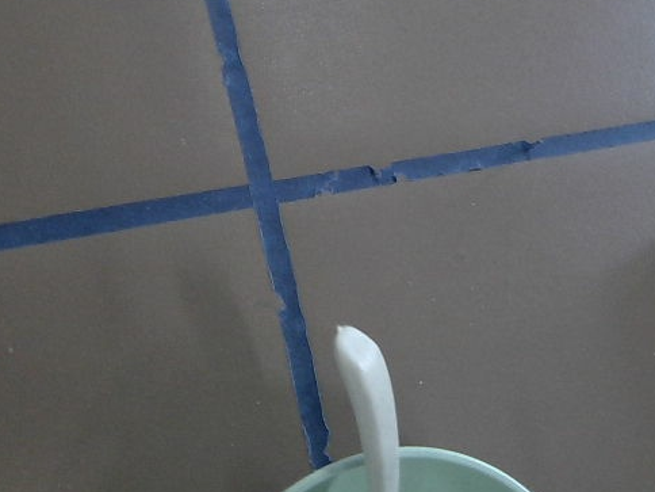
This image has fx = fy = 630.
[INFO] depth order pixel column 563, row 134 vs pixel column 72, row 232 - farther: pixel column 563, row 134
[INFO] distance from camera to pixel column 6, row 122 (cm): 24.1
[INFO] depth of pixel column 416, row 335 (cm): 26.2
